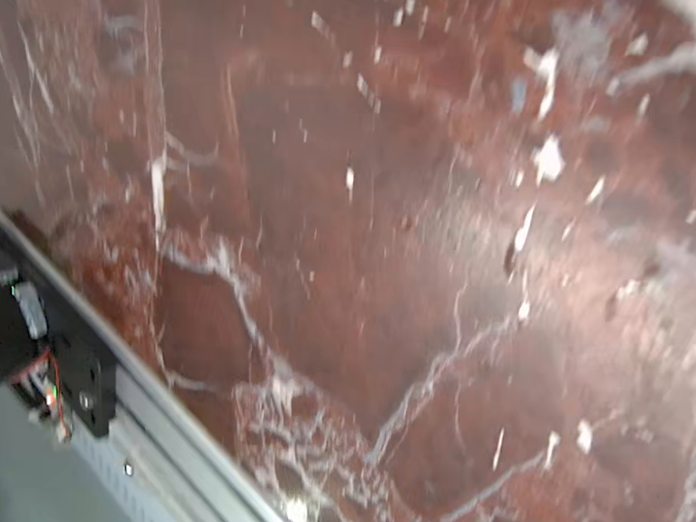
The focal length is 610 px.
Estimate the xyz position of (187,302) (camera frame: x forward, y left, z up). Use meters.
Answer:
(0.341, 0.080, -0.020)

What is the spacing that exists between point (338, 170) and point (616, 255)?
0.363 ft

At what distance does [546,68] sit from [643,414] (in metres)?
0.097

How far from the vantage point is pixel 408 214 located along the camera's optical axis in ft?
0.700

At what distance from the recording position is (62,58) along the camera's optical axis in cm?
37.2

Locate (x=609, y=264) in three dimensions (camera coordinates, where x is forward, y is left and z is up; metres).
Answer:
(0.163, -0.074, -0.001)

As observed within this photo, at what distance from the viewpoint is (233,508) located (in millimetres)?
361

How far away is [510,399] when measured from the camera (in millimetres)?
201

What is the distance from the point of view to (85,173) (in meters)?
0.389

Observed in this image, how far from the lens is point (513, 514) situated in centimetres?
21.3

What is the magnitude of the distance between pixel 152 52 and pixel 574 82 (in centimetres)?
21.8

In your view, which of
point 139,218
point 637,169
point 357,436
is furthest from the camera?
point 139,218

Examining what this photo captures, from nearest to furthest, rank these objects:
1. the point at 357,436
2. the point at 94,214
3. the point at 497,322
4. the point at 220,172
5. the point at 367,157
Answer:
1. the point at 497,322
2. the point at 367,157
3. the point at 357,436
4. the point at 220,172
5. the point at 94,214

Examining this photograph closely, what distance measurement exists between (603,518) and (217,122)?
0.704 ft

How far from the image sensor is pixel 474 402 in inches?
8.38

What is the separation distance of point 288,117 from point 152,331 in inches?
7.22

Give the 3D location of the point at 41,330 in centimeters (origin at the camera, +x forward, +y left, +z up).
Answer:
(46.2, 20.3, -4.3)

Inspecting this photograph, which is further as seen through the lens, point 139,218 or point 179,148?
point 139,218

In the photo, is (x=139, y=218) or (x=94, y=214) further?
(x=94, y=214)

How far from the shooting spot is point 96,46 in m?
0.341

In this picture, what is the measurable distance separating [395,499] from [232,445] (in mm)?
118

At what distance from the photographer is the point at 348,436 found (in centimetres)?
27.0

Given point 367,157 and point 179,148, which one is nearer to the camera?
point 367,157
